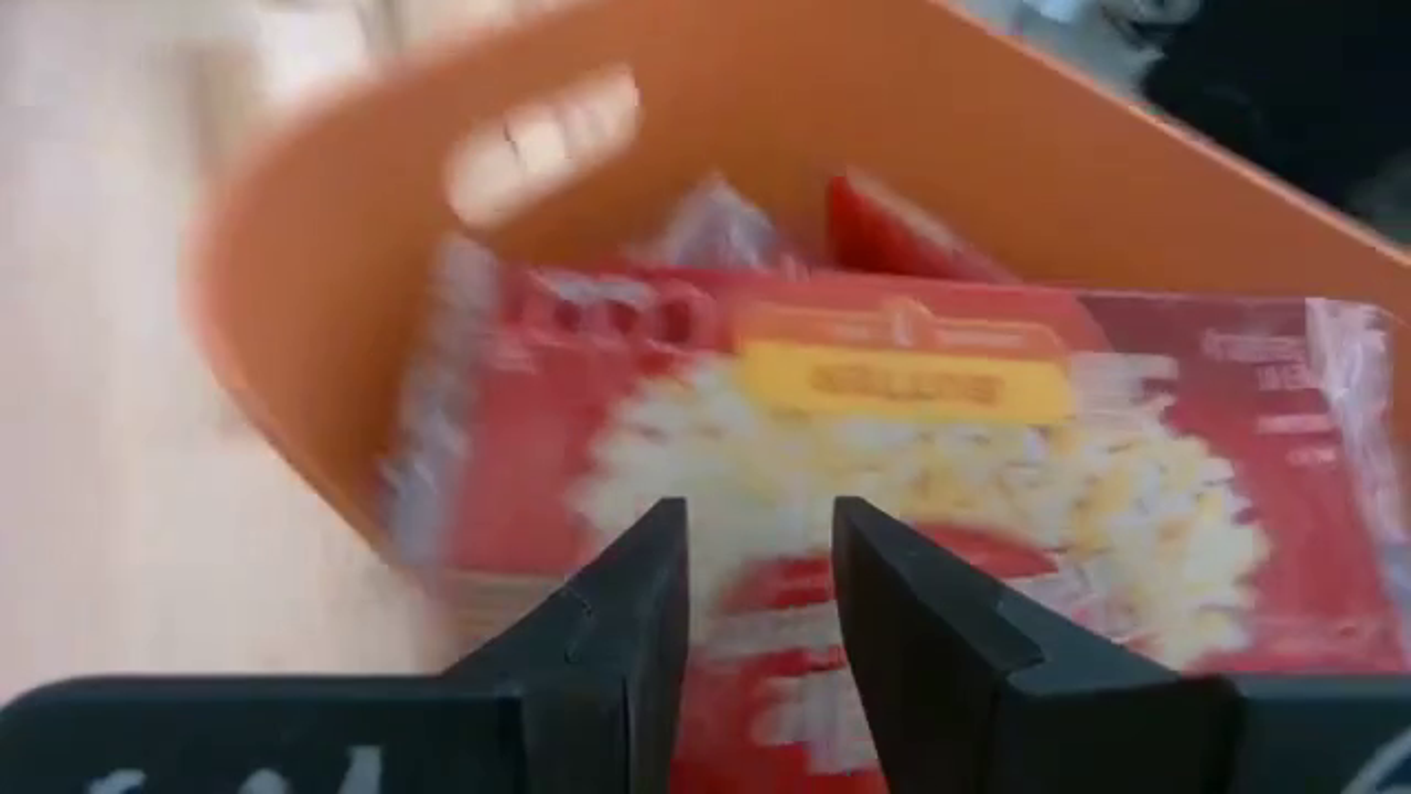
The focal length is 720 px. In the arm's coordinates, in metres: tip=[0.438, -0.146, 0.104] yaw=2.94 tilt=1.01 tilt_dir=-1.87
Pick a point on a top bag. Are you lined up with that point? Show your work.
Top bag: pixel (949, 442)
Spot straight below the gripper: (751, 563)
Error right in the image: about 0.036 m
Error up in the image: about 0.023 m
Image right, in the arm's axes = (cos(yaw), sin(yaw)) = (cos(2.94), sin(2.94)) = (-0.980, 0.200)
Image up, in the arm's axes = (-sin(yaw), cos(yaw)) = (-0.200, -0.980)
Move = error right * image right + error up * image up = 0.036 * (-0.980, 0.200) + 0.023 * (-0.200, -0.980) = (-0.040, -0.015) m
Goal = tip + move = (0.438, -0.146) + (-0.040, -0.015) = (0.398, -0.161) m
Length of the move = sqrt((-0.040)^2 + (-0.015)^2) = 0.043 m
Lined up (within 0.02 m)? 0.043 >= 0.02, so no
